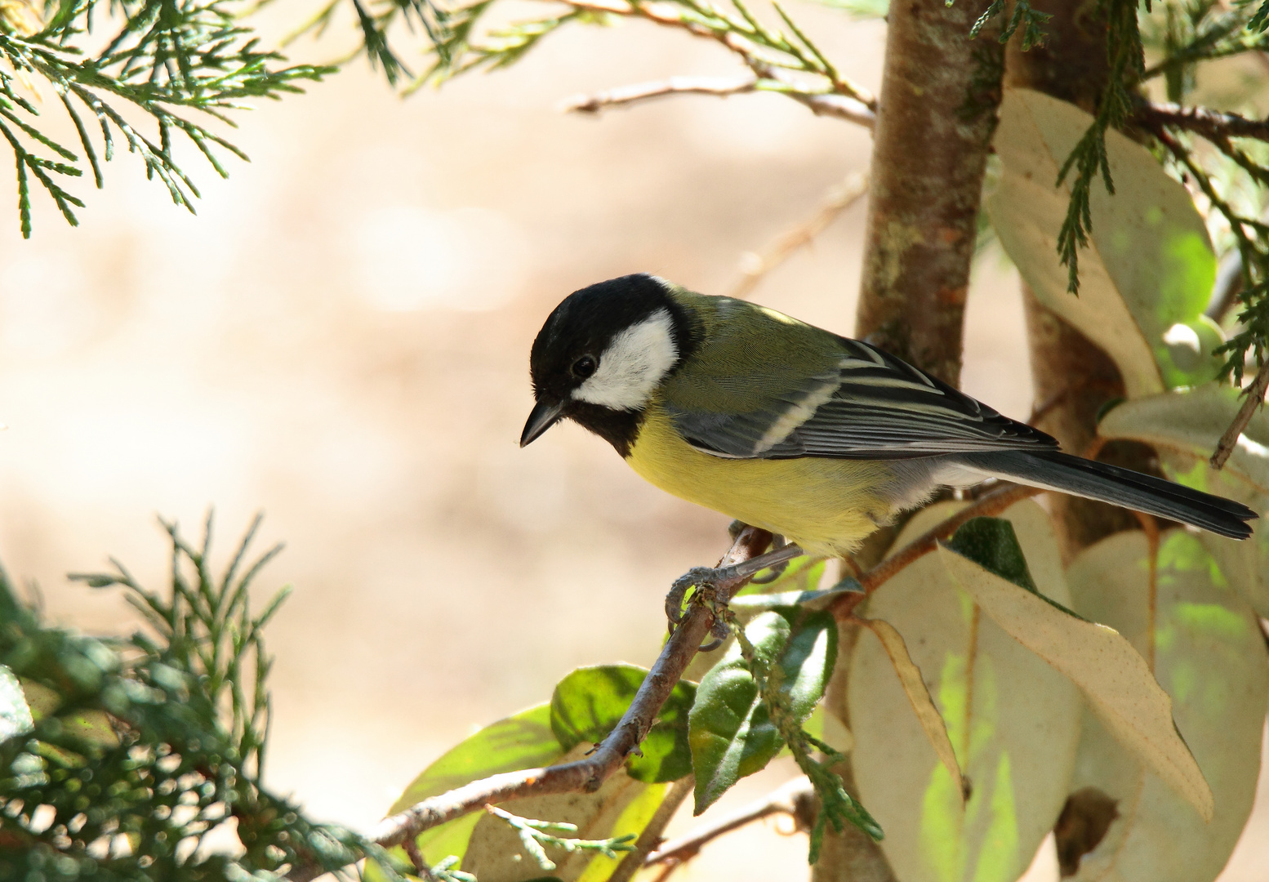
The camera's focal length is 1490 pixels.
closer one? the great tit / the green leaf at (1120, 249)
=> The green leaf
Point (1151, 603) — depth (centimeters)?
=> 27.3 centimetres
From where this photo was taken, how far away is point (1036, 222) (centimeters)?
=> 28.0 centimetres
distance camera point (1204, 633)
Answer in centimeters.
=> 26.7 centimetres
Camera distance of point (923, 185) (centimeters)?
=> 28.5 centimetres
